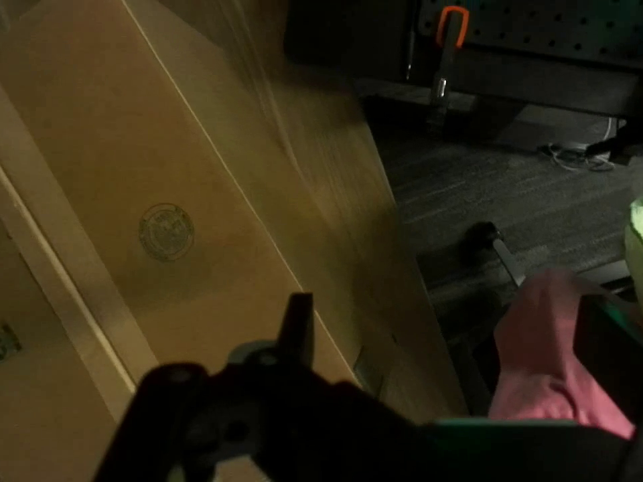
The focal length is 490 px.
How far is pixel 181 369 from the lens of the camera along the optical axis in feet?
0.358

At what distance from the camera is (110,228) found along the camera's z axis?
1.462 ft

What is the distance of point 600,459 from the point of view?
0.083 m

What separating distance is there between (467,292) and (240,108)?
0.977 m

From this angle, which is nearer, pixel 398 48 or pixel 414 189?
pixel 398 48

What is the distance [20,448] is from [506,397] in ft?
1.460

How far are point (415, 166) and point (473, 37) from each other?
34.19 inches

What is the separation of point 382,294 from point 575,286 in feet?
1.002

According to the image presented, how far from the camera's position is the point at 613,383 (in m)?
0.133

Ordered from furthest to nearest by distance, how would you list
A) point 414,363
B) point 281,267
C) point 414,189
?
1. point 414,189
2. point 414,363
3. point 281,267

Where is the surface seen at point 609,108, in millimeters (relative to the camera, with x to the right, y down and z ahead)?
(300, -139, 495)

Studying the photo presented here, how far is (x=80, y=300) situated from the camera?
1.499 ft

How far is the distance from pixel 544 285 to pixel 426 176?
38.95 inches

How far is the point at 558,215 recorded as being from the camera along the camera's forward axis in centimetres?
130.8

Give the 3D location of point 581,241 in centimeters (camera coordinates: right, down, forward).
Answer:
(71.2, 0.1, 130.1)

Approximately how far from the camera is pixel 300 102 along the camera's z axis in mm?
672

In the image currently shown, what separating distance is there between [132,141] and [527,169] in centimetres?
114.4

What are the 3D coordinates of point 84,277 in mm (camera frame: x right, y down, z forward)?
(-211, 33, 455)

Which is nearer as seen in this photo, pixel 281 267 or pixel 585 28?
pixel 281 267

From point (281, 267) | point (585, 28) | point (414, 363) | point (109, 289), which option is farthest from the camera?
point (414, 363)

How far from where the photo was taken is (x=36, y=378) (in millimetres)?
473

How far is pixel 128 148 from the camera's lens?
437mm
